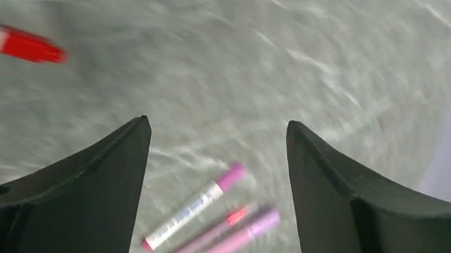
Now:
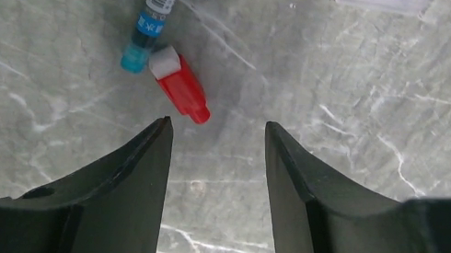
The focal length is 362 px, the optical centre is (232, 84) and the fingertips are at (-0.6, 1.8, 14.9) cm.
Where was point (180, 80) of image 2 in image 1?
[17, 41]
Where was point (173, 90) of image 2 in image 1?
[18, 51]
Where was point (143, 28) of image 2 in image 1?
out of view
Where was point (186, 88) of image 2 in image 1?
[29, 43]
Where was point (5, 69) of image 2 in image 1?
out of view
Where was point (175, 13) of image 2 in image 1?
out of view
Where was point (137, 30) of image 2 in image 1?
out of view
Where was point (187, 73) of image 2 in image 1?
[18, 33]
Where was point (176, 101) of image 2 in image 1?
[28, 57]
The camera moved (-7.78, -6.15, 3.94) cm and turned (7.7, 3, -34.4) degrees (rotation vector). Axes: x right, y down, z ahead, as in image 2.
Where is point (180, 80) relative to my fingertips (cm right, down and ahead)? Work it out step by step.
Match in image 1: (17, 41)
Lens distortion: small
With the camera's turn undone = (17, 41) rotated by (-7.7, -3, 34.4) degrees = (47, -33)
Shift in x = 47 - 180 = -133 px
Pixels from centre = 47 - 232 = -185 px
Depth = (focal length · move right - pixels from centre · move ahead) / shift = (362 · (-7.78) - (-185) · 3.94) / (-133) = (-2816.36 - (-728.9)) / (-133) = -2087.46 / (-133) = 15.7 cm
Right of the camera = (x - centre x) · depth / focal length = (180 - 232) · 15.7 / 362 = -2.3 cm
Down from the camera = (y - centre y) · depth / focal length = (80 - 84) · 15.7 / 362 = -0.2 cm
From the fingertips = (right, down, depth) - fingertips = (-2.3, -0.2, 15.7) - (-0.6, 1.8, 14.9) = (-1.7, -2.0, 0.8) cm
If I closed now, would that point be between the fingertips? no
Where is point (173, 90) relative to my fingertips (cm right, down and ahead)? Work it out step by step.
Match in image 1: (18, 51)
Lens distortion: small
With the camera's turn undone = (18, 51) rotated by (-7.7, -3, 34.4) degrees = (42, -24)
Shift in x = 42 - 173 = -131 px
Pixels from centre = 42 - 232 = -190 px
Depth = (focal length · move right - pixels from centre · move ahead) / shift = (362 · (-7.78) - (-190) · 3.94) / (-131) = (-2816.36 - (-748.6)) / (-131) = -2067.76 / (-131) = 15.8 cm
Right of the camera = (x - centre x) · depth / focal length = (173 - 232) · 15.8 / 362 = -2.6 cm
Down from the camera = (y - centre y) · depth / focal length = (90 - 84) · 15.8 / 362 = 0.3 cm
From the fingertips = (right, down, depth) - fingertips = (-2.6, 0.3, 15.8) - (-0.6, 1.8, 14.9) = (-2.0, -1.5, 0.9) cm
If I closed now, would that point be between the fingertips? no
